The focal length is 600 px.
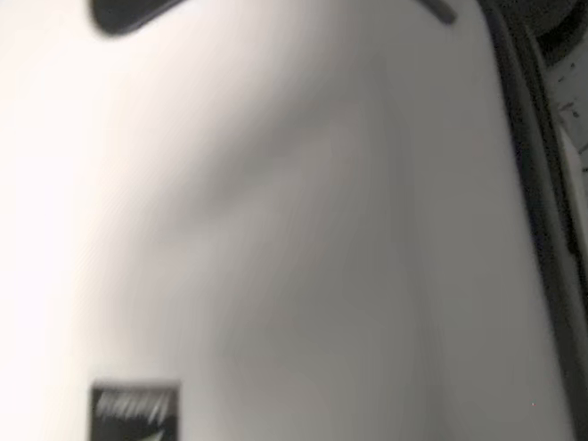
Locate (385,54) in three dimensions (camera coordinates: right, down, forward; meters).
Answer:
(0.018, -0.033, 0.126)

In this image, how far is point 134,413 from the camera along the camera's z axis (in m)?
0.12

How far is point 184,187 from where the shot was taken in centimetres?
12.6

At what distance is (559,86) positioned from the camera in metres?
0.29

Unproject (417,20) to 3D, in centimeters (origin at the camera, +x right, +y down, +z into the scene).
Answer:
(2.7, -4.3, 13.9)

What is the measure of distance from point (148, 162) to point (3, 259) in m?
0.06

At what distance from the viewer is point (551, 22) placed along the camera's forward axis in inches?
10.14

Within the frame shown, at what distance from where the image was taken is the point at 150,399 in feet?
0.40

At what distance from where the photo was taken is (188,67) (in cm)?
13.0

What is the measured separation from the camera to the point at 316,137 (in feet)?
0.39

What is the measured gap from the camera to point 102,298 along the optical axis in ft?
0.45

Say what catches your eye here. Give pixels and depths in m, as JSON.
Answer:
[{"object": "luggage", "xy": [130, 200], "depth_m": 0.135}]
